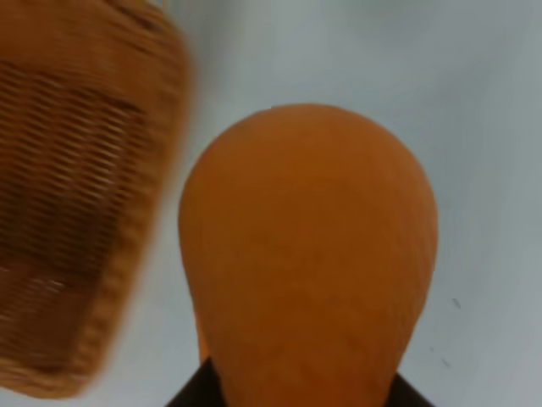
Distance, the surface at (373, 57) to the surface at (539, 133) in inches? 4.4 in
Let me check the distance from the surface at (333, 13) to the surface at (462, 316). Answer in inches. 8.1 in
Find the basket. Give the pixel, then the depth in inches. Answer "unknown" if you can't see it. (75, 211), 13.3 in
